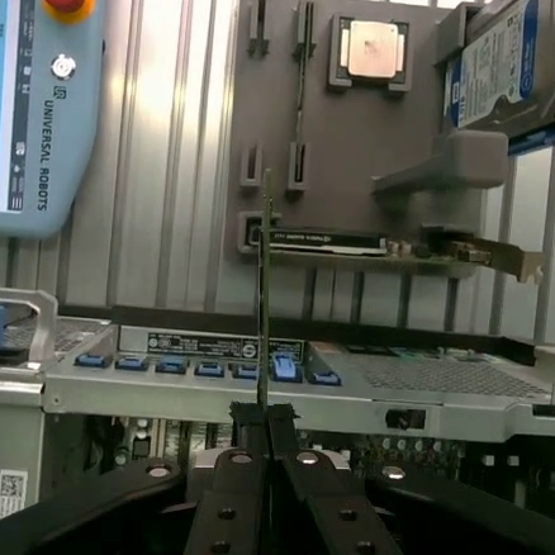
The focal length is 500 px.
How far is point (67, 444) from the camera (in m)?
0.281
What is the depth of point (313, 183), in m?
0.397
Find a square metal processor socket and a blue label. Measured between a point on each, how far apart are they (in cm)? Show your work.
Square metal processor socket: pixel (374, 41), depth ~ 38.5 cm
Blue label: pixel (531, 10), depth ~ 29.0 cm
Gap across the image ~ 7.2 cm
Depth gap = 38.5 - 29.0 = 9.5 cm
Total distance = sqrt(gap across the image**2 + depth gap**2) = sqrt(7.2**2 + 9.5**2) = 11.9 cm
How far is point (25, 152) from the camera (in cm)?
36.3
